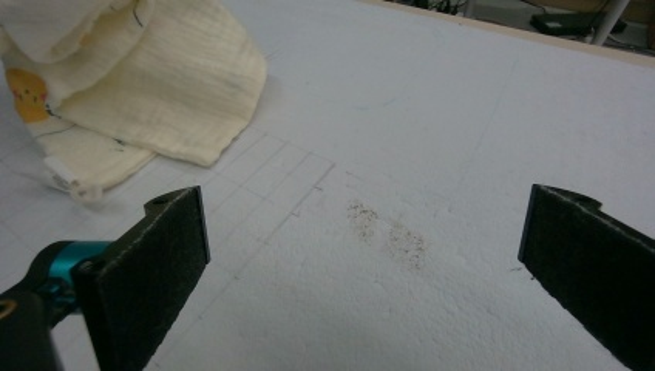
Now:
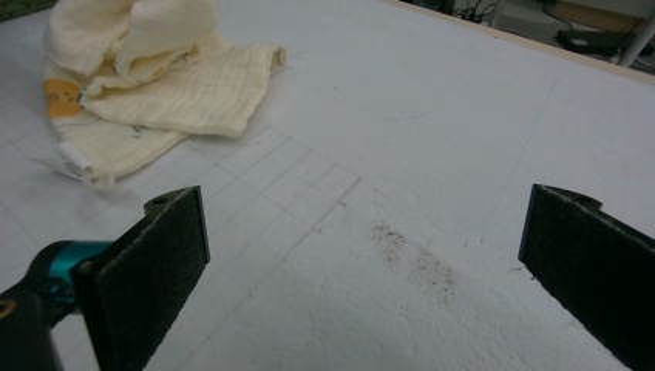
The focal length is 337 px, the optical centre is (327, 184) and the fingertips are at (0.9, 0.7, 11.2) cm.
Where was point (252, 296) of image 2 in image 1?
[238, 277]
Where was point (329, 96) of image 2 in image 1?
[303, 91]
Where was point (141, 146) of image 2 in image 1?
[125, 157]
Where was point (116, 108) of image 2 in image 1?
[92, 116]
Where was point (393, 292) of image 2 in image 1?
[368, 263]
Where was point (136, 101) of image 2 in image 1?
[112, 108]
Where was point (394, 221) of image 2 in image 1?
[367, 200]
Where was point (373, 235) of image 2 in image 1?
[347, 214]
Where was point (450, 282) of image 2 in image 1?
[421, 249]
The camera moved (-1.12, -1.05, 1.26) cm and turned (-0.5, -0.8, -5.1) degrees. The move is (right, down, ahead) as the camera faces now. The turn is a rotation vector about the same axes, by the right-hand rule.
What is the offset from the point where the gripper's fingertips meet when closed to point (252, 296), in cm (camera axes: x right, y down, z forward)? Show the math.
In image 1: (238, 277)
Lens distortion: small
Without the rotation = (238, 277) rotated by (0.5, 0.8, 5.1) degrees = (235, 265)
Shift in y = 265 - 296 = -31 px
Pixels from centre = 265 - 184 = 81 px
Depth = (focal length * move down - pixels from centre * move ahead) / shift = (337 * (-1.05) - 81 * 1.26) / (-31) = (-353.85 - 102.06) / (-31) = -455.91 / (-31) = 14.7 cm
Right of the camera = (x - centre x) * depth / focal length = (252 - 327) * 14.7 / 337 = -3.3 cm
Down from the camera = (y - centre y) * depth / focal length = (296 - 184) * 14.7 / 337 = 4.9 cm
From the fingertips = (right, down, depth) - fingertips = (-3.3, 4.9, 14.7) - (0.9, 0.7, 11.2) = (-4.2, 4.2, 3.5) cm
Would closing now pinch that exact spot? no
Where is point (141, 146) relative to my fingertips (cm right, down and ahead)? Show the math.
In image 1: (125, 157)
Lens distortion: small
Without the rotation = (125, 157) rotated by (0.5, 0.8, 5.1) degrees = (134, 137)
Shift in y = 137 - 146 = -9 px, too small to triangulate
Depth by eye: about 21.5 cm
Right of the camera = (x - centre x) * depth / focal length = (141 - 327) * 21.5 / 337 = -11.9 cm
Down from the camera = (y - centre y) * depth / focal length = (146 - 184) * 21.5 / 337 = -2.4 cm
From the fingertips = (right, down, depth) - fingertips = (-11.9, -2.4, 21.5) - (0.9, 0.7, 11.2) = (-12.8, -3.1, 10.3) cm
Would closing now pinch that exact spot? no
